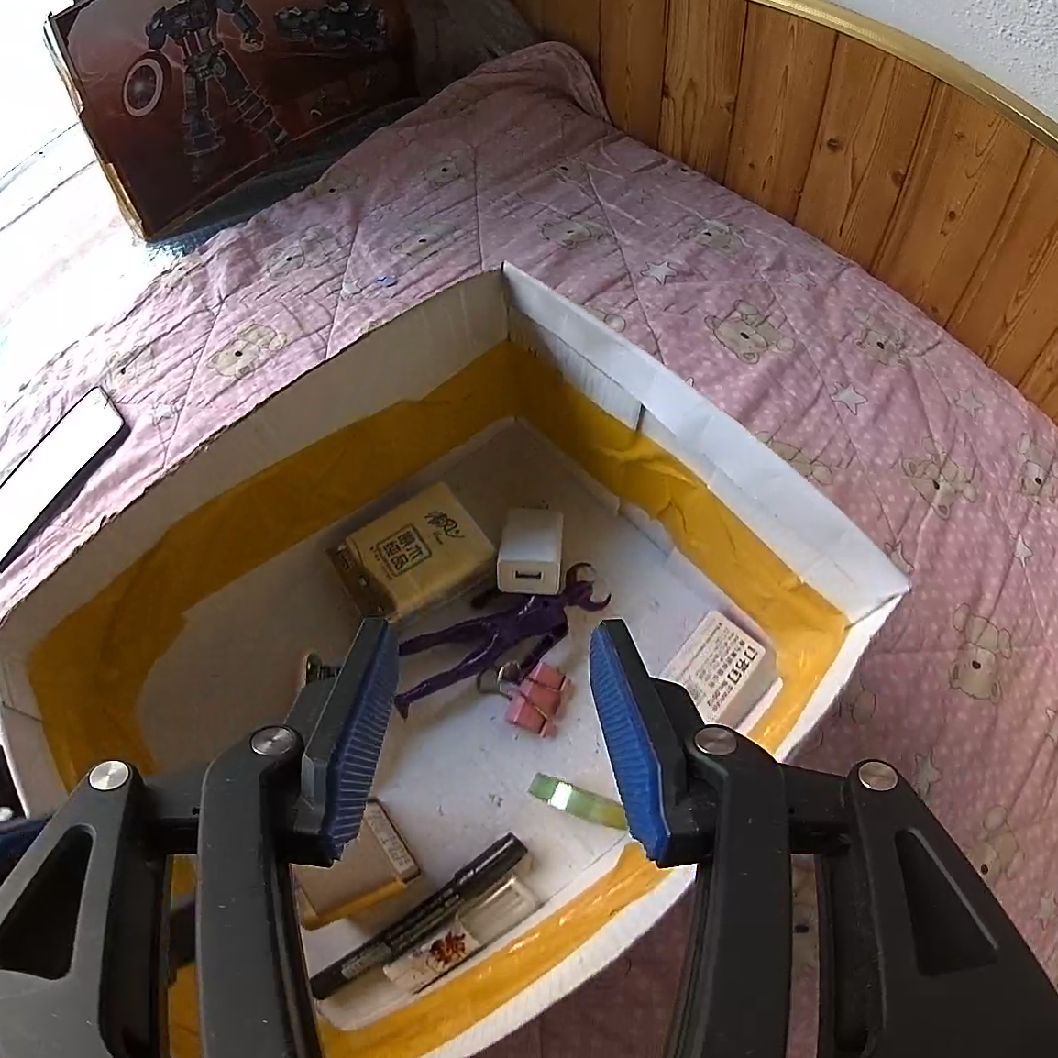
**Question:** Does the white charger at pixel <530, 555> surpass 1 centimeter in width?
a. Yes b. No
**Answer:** a.

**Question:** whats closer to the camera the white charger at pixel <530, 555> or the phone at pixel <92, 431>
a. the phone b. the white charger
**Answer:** b.

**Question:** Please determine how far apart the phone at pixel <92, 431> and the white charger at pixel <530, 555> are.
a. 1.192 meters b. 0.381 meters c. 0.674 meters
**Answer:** b.

